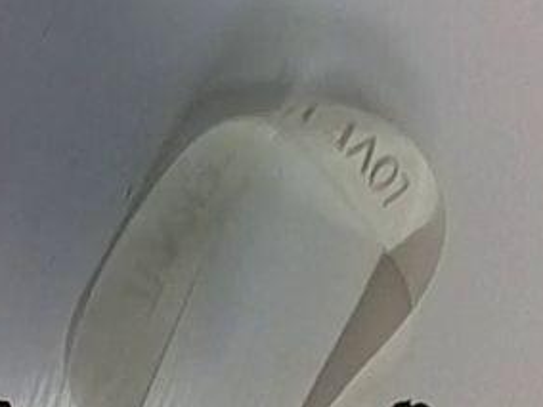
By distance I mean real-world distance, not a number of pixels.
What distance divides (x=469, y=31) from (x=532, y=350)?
0.375 feet

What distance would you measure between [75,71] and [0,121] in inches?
0.91

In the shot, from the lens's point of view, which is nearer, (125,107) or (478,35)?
(125,107)

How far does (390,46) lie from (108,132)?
89 millimetres

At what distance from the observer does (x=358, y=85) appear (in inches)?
7.40

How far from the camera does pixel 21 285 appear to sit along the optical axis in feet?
0.511

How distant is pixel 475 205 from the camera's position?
206mm

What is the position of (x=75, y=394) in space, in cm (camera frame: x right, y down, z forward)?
(-5.0, 5.2, 16.2)

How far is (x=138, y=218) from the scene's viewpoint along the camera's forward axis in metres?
0.166

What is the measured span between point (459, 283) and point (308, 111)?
76mm

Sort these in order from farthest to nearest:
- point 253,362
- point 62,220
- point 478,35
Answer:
point 478,35 > point 253,362 > point 62,220

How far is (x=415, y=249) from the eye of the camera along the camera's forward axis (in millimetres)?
198

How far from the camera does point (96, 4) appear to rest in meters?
0.159

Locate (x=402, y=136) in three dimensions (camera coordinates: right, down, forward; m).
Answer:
(0.040, -0.020, 0.194)

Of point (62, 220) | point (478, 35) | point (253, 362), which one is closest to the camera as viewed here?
point (62, 220)

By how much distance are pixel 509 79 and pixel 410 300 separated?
0.268 feet

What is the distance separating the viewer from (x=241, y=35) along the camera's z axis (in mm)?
174

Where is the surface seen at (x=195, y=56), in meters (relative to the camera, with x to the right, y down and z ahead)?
(-0.020, -0.039, 0.169)

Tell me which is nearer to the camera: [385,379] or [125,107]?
[125,107]

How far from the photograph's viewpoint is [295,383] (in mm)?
185

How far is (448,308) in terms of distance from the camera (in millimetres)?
204

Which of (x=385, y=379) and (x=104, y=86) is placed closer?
(x=104, y=86)

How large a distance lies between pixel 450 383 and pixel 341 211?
0.072 meters
